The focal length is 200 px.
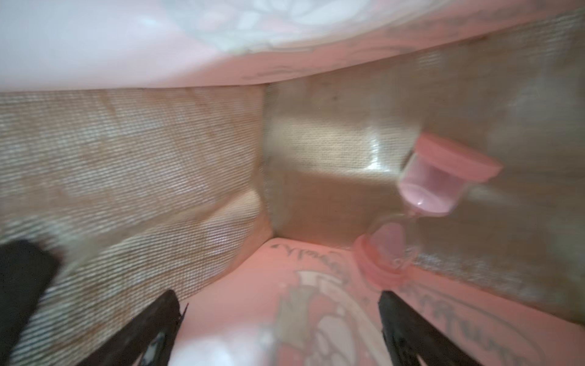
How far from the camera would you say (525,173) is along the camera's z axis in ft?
0.543

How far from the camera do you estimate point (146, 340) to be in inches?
2.89

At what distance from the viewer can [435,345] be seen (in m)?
0.061

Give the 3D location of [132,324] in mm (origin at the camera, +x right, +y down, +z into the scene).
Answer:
(-54, 47, 73)

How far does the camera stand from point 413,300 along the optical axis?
19.8cm

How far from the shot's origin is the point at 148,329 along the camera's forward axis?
0.246ft

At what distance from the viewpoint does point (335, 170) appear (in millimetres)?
226

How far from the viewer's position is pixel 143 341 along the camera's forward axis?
0.072 meters

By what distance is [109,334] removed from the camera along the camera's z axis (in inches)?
6.60

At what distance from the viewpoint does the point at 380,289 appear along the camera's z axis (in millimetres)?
207
